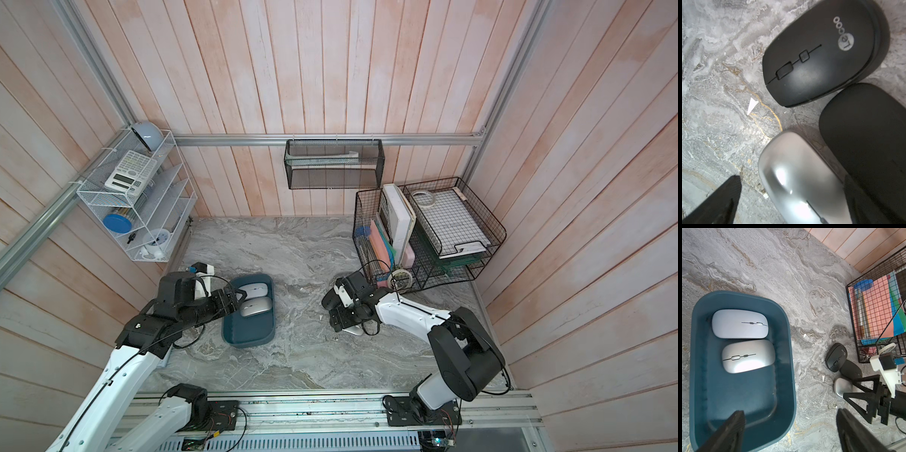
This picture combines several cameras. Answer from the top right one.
Operator: whats the distance gripper tips -> the flat matte black mouse near <892, 145>
Robot: 7.3 centimetres
Operator: whats the distance gripper tips -> the printed logo near <846, 41>
Robot: 9.7 centimetres
Operator: whats the distance gripper tips -> the glossy silver computer mouse near <795, 166>
Robot: 1.2 centimetres
